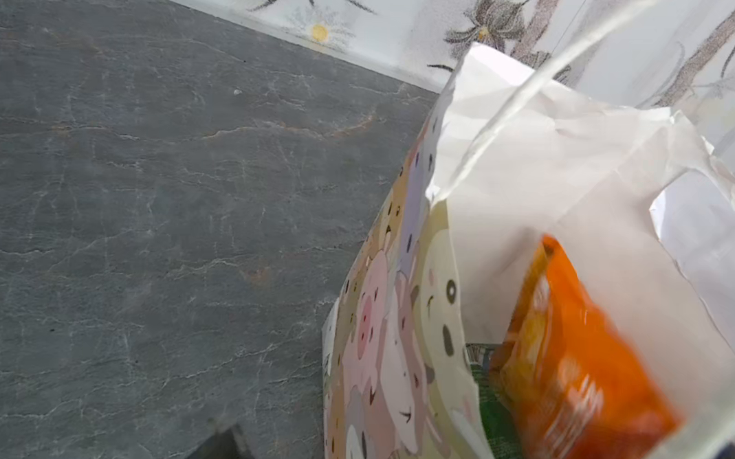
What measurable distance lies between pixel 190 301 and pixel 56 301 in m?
0.07

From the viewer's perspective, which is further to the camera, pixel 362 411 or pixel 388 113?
pixel 388 113

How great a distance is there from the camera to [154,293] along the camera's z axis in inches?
14.19

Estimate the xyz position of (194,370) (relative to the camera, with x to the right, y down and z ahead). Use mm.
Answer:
(-106, 84, 341)

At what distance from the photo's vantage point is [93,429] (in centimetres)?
31.4

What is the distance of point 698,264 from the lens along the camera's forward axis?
0.663 ft

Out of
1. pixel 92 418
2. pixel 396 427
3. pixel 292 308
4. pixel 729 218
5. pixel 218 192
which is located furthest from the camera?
pixel 218 192

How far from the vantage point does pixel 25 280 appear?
34.5cm

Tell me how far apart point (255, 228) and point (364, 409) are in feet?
0.78

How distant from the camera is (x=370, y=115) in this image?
51.2cm

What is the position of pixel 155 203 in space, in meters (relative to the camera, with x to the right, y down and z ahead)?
(-0.153, -0.020, 0.393)

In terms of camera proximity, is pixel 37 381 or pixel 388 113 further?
pixel 388 113

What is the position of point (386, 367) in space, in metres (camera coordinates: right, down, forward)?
(0.008, 0.044, 0.166)

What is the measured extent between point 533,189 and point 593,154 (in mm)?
37

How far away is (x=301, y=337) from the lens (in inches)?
14.56

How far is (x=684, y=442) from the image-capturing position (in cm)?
7.6

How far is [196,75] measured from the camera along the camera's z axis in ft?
1.54

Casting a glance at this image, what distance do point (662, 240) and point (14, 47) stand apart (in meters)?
0.50

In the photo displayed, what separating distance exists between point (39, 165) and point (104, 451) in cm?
19.5

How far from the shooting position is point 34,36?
0.44 m

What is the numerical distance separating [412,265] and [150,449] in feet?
0.81

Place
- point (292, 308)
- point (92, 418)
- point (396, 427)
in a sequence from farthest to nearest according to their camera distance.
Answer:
1. point (292, 308)
2. point (92, 418)
3. point (396, 427)

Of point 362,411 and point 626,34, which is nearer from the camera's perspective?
point 362,411
